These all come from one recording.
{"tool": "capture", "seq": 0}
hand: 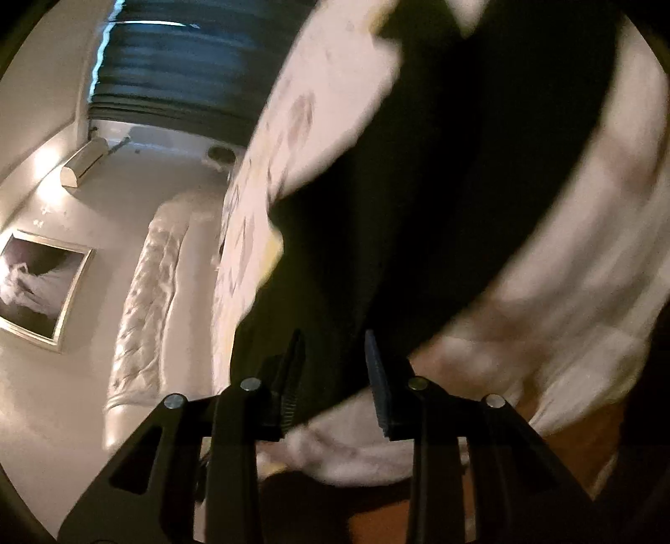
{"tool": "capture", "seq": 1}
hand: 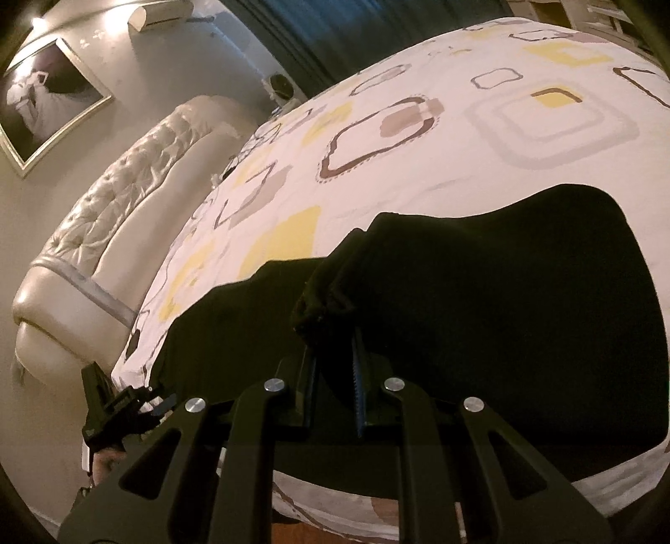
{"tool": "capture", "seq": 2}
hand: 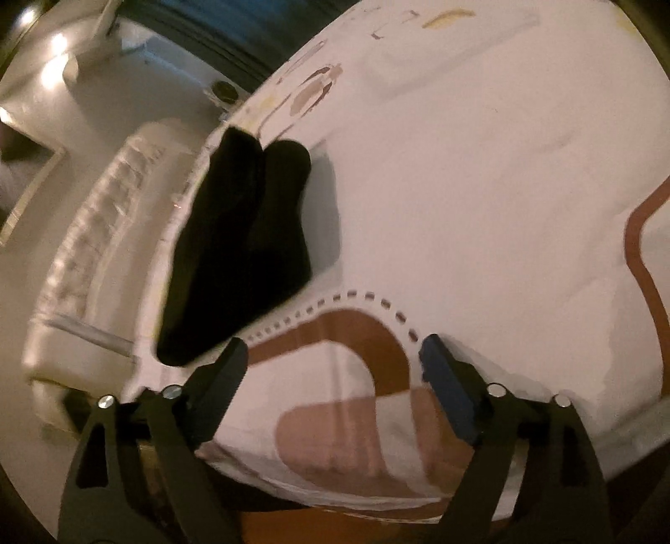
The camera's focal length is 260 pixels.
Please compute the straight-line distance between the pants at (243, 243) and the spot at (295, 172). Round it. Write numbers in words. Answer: Nine centimetres.
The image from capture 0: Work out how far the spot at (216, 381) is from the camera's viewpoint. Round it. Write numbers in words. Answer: Ninety-three centimetres.
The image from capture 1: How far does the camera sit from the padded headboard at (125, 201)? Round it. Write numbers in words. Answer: Eighty-seven centimetres.
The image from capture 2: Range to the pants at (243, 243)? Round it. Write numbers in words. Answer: Seventeen centimetres.
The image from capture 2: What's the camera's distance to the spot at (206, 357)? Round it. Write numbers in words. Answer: Twenty-six centimetres.
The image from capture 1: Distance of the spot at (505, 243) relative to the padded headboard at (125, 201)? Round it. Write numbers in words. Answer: One hundred thirty-five centimetres.
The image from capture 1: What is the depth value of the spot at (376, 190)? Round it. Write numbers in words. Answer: Thirty-four centimetres.
